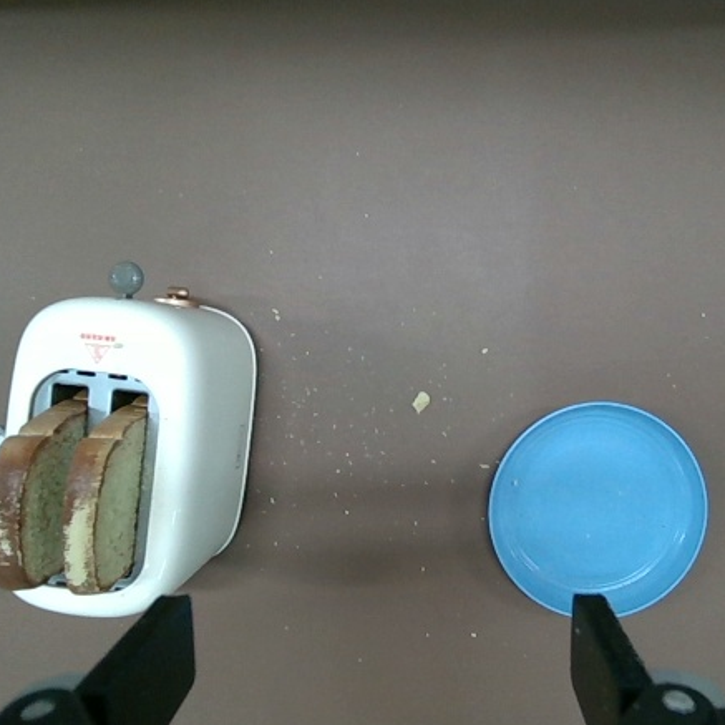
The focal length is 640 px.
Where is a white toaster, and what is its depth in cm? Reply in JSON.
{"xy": [178, 350], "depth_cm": 43.9}
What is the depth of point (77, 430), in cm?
43.0
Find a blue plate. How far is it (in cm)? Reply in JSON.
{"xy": [598, 498], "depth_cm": 59.7}
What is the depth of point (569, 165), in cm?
59.1
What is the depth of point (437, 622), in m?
0.606
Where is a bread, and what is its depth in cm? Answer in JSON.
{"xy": [105, 481], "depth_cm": 37.6}
